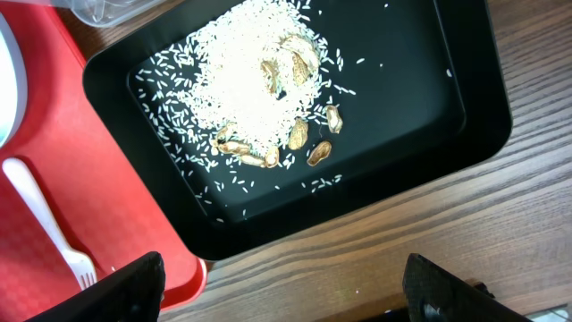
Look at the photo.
- so is the fork seen at <16, 171> left of the tool tip or what
[A] Yes
[B] No
- [A]
- How far must I push the gripper forward so the fingertips line up with the fork seen at <16, 171>?
[A] 165 millimetres
[B] 297 millimetres
[C] 91 millimetres
[D] 537 millimetres
- [A]
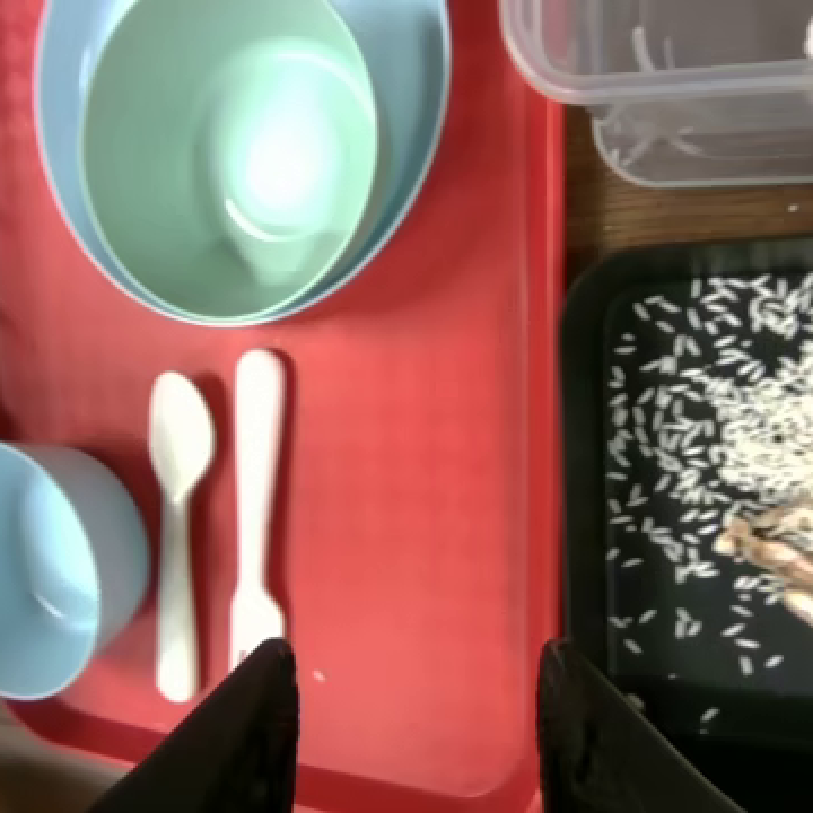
- so is the white spoon seen at <184, 436> left of the tool tip or what
[A] No
[B] Yes
- [B]
- How far must I push the gripper forward so the fingertips line up with the white spoon seen at <184, 436>?
[A] 863 millimetres
[B] 429 millimetres
[C] 213 millimetres
[D] 1737 millimetres
- [C]
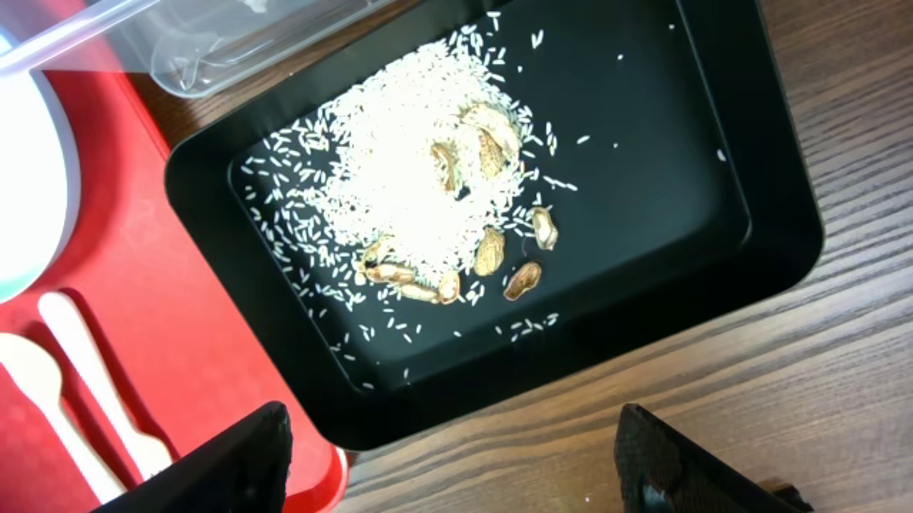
- so is the white spoon seen at <33, 369> left of the tool tip or what
[A] No
[B] Yes
- [B]
- How far must I push the gripper forward so the fingertips line up with the white spoon seen at <33, 369>?
[A] 160 millimetres
[B] 1069 millimetres
[C] 568 millimetres
[D] 301 millimetres
- [A]
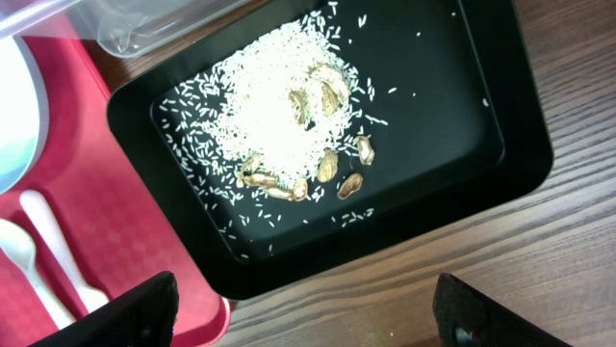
- so is the white spoon seen at <17, 246> left of the tool tip or what
[A] No
[B] Yes
- [B]
- How far must I push the gripper forward so the fingertips line up with the white spoon seen at <17, 246>?
[A] 320 millimetres
[B] 113 millimetres
[C] 160 millimetres
[D] 226 millimetres
- [C]
